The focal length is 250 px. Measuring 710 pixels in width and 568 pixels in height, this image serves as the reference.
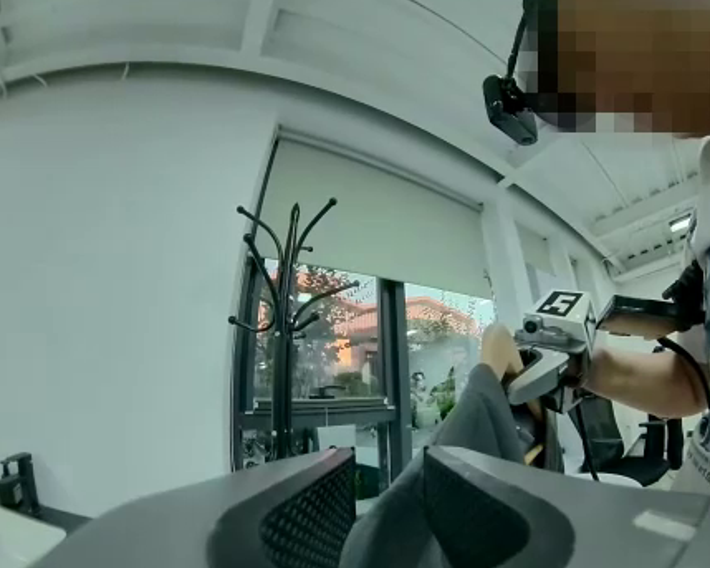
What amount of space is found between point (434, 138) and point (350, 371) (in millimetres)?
1610

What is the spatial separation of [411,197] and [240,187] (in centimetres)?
103.2

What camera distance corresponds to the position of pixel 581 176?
1.684 metres

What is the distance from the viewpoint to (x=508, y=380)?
0.223 metres

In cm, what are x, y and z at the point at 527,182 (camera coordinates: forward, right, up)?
(175.8, 137.3, 89.4)

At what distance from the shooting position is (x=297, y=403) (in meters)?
1.011

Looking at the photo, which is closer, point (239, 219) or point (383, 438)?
point (239, 219)

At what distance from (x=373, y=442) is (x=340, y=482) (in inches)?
52.13

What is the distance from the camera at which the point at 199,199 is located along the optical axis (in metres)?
0.950

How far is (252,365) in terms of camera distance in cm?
101.6

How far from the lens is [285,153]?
138.8 centimetres

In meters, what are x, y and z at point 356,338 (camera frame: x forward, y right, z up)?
(1.262, 0.005, -0.279)

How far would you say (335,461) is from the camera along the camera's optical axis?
0.285 ft

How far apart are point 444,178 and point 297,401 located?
1.700 meters

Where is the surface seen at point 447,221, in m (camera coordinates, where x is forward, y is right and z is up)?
(1.670, 0.630, 0.453)

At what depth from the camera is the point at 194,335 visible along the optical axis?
0.768 meters

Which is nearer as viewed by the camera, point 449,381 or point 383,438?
point 383,438

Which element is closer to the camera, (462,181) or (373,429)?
(373,429)

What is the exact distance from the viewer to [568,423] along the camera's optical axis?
1529 mm

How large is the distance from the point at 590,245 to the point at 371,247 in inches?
118.40

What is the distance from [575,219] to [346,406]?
279.8 cm

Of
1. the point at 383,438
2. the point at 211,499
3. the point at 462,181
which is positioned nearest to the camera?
the point at 211,499

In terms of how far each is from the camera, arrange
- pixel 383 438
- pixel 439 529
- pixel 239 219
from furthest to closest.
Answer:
pixel 383 438, pixel 239 219, pixel 439 529
